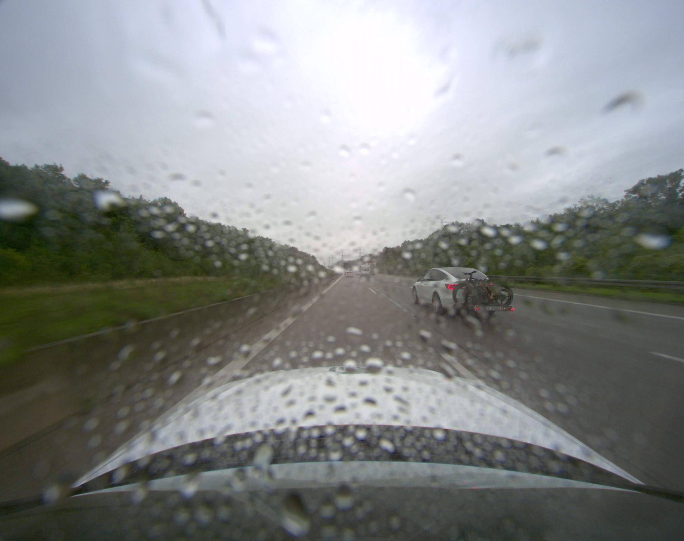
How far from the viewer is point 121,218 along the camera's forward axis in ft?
149

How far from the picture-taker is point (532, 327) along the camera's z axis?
225 inches

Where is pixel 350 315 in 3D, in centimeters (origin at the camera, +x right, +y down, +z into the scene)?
(12, 157, 885)

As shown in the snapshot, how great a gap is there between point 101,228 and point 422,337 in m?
62.7

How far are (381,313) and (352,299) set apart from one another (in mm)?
4923

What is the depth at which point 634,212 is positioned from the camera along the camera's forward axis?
1546 inches

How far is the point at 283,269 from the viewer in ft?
55.1

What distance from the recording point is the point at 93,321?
374 centimetres

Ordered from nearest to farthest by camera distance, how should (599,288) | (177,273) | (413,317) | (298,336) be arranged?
1. (298,336)
2. (413,317)
3. (599,288)
4. (177,273)

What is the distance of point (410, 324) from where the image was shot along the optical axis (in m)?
7.04

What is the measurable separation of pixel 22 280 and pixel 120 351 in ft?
116

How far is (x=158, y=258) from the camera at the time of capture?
4734cm

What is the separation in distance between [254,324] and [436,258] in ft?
153

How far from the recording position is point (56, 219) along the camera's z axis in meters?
35.2

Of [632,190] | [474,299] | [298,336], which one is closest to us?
[298,336]

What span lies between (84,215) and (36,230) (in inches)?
363

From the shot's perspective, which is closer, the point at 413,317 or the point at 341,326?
the point at 341,326

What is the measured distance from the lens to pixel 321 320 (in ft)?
25.8

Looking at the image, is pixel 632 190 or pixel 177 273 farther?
pixel 632 190

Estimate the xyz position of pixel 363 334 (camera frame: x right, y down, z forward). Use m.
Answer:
(0.39, 1.53, 6.09)

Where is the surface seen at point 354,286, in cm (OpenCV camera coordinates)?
(73, 168, 2449)

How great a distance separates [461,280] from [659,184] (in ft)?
252

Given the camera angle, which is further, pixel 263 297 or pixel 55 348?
pixel 263 297
